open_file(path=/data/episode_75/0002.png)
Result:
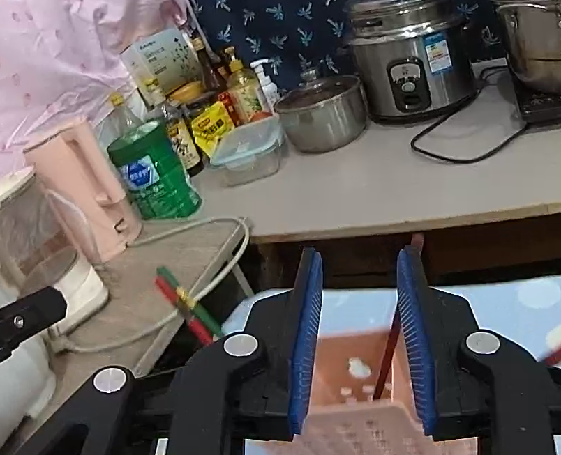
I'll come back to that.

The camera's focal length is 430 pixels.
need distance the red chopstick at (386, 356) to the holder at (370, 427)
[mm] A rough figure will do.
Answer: 55 millimetres
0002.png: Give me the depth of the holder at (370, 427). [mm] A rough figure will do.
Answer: 257 millimetres
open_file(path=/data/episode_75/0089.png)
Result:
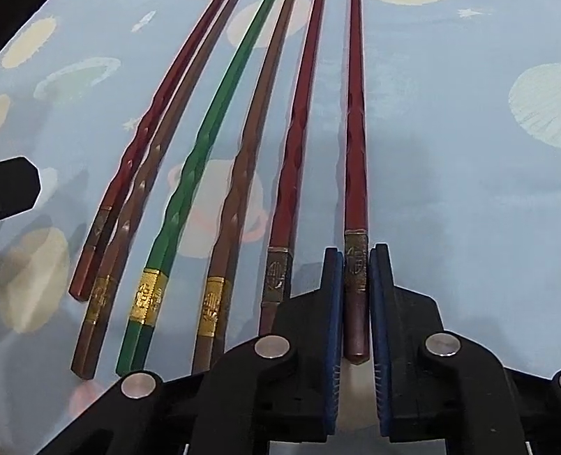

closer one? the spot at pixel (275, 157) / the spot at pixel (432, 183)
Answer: the spot at pixel (432, 183)
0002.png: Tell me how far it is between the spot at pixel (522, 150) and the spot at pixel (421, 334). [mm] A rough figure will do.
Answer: 624 millimetres
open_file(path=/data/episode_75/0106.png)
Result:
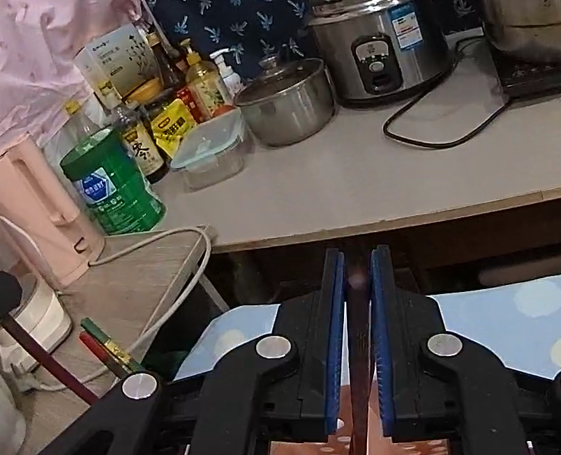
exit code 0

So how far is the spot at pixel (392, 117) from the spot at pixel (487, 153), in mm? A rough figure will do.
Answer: 217 millimetres
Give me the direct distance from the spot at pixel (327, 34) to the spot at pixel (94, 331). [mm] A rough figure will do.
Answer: 640 millimetres
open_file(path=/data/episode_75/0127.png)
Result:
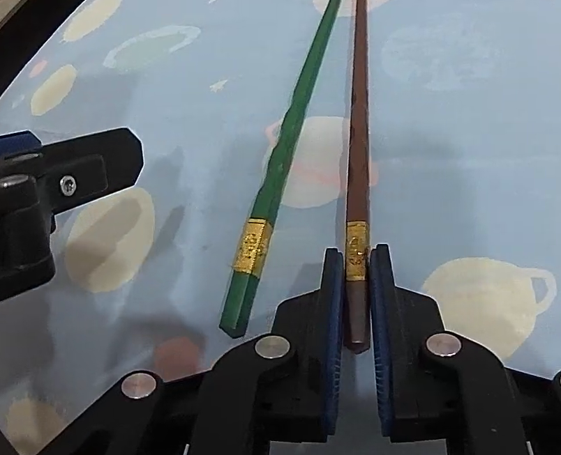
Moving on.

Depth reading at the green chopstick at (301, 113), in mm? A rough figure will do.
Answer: 170 millimetres
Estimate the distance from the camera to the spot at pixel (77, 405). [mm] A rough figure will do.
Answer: 144 millimetres
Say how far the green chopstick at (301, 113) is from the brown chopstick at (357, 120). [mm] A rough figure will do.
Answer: 25 millimetres
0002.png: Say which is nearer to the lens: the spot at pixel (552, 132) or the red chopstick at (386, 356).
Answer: the red chopstick at (386, 356)
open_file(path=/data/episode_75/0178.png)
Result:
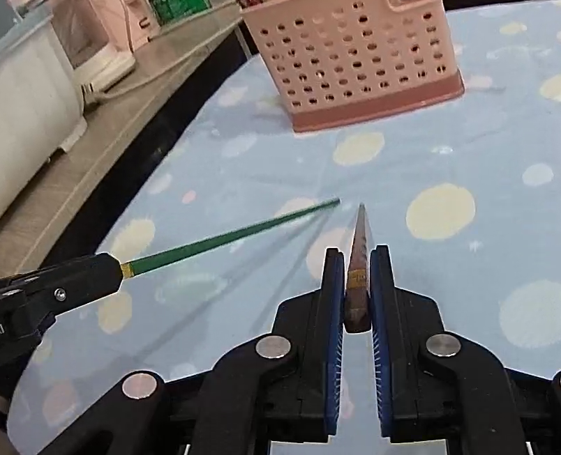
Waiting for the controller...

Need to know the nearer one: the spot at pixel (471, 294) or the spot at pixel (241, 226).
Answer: the spot at pixel (471, 294)
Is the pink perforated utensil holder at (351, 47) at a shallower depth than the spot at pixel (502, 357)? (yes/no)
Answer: no
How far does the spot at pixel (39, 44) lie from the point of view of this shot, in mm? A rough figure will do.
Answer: 458 millimetres
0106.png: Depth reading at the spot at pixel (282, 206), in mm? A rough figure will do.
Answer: 637 millimetres
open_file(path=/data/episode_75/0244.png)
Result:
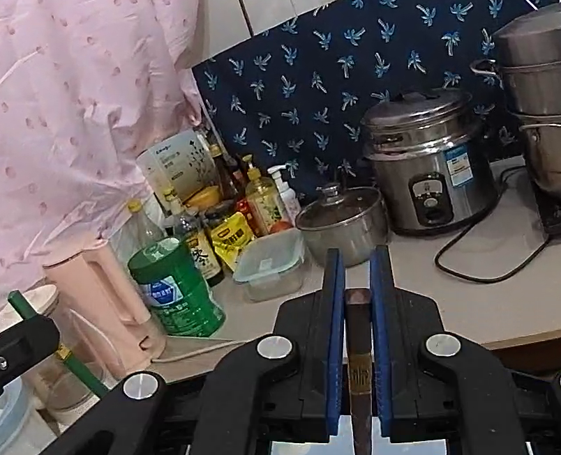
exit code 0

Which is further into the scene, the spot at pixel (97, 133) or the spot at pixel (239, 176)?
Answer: the spot at pixel (239, 176)
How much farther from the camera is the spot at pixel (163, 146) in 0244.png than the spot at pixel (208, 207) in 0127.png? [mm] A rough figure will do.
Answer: 952 millimetres
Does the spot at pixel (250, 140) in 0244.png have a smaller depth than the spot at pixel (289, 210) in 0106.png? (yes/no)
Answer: no
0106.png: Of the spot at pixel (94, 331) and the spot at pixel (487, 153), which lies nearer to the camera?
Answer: the spot at pixel (94, 331)
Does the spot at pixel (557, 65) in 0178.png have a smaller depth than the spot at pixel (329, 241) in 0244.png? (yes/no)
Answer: yes
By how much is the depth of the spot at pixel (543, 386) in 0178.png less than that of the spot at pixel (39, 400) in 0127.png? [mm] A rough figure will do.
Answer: 86 millimetres
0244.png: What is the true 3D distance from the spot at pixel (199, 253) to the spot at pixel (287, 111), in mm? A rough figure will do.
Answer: 455 millimetres
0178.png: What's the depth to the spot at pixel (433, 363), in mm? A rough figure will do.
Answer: 73 millimetres
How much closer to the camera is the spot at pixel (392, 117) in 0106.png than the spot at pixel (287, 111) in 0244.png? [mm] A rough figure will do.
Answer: 459 millimetres
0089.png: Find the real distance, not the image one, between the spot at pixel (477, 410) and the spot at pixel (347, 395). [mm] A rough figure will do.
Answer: 61 millimetres
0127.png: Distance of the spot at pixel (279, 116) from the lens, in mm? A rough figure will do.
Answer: 176 millimetres
